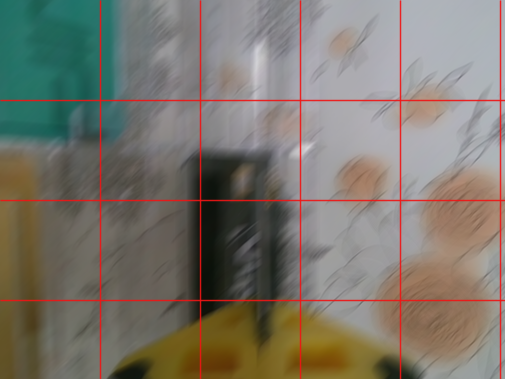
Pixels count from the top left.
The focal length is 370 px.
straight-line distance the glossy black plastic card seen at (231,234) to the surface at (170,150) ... 7.4 cm
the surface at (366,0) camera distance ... 14.6 cm
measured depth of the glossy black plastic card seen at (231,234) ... 13.4 cm
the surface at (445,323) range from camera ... 14.1 cm
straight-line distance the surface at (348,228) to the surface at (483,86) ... 7.3 cm
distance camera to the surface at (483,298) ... 13.5 cm
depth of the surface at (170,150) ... 18.8 cm
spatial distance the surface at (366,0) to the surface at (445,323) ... 13.2 cm
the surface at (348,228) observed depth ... 15.4 cm
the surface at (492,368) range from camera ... 13.5 cm
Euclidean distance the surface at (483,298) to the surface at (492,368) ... 2.6 cm
